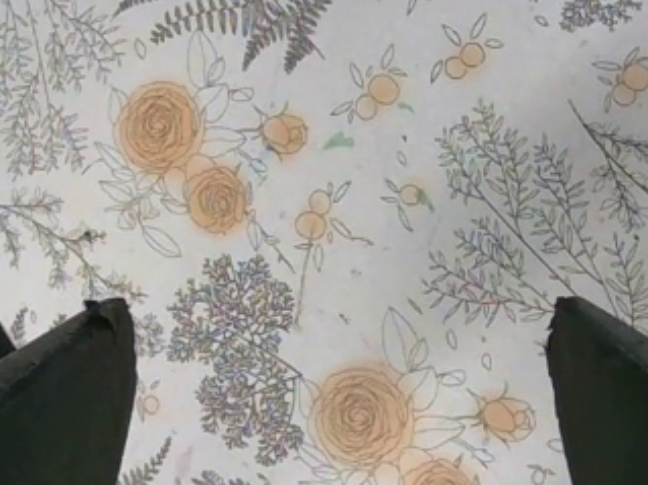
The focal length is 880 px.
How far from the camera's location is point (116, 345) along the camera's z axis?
13.9 cm

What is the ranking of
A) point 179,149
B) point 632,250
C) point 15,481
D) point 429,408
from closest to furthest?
point 15,481 < point 632,250 < point 429,408 < point 179,149

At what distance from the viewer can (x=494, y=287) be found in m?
0.33

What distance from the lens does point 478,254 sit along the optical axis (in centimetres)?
33.2

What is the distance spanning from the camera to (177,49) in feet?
1.22

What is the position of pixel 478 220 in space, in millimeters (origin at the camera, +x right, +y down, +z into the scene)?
(59, -9, 332)

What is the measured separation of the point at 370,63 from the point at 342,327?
105 millimetres

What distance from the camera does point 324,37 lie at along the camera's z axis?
0.35 metres

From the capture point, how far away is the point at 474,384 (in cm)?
33.1

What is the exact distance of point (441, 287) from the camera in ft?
1.10

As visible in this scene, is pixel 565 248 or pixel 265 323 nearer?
pixel 565 248

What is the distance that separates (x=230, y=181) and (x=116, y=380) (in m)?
0.23

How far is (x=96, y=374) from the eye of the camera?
0.419ft

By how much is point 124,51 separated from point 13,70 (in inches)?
2.25

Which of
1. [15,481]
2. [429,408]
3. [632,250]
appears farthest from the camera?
[429,408]

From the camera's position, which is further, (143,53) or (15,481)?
(143,53)

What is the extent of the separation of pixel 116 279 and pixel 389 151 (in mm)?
130

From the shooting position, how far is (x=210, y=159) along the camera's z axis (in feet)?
1.20

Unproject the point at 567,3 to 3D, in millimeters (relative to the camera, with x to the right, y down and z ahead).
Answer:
(91, -90, 323)

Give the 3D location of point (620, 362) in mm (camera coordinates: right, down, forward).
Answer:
(38, 15, 111)

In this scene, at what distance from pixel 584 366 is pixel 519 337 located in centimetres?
20.4

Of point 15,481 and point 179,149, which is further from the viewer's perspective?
point 179,149

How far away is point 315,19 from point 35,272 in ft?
0.54
